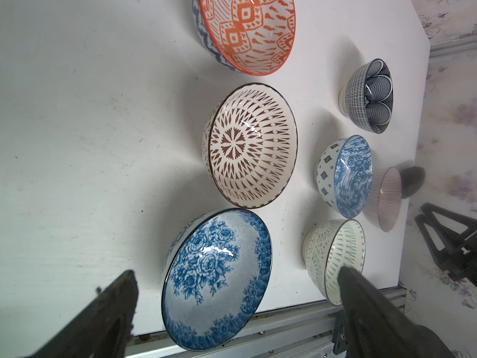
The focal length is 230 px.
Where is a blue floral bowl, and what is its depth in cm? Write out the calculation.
Location: (218, 255)
Endpoints: (166, 274), (266, 285)
Size in pixels = sqrt((266 - 166)^2 + (285 - 274)^2) = 101 px
Real size ≈ 10.4 cm
Distance = focal length * real size / size in pixels = 230 * 10.4 / 101 = 23.7 cm
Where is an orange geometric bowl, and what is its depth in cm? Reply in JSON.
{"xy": [244, 11], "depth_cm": 26.2}
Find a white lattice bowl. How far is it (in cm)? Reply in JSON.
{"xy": [327, 244], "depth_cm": 31.8}
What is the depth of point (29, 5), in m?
0.163
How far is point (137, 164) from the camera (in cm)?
21.3
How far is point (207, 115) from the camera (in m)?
0.254
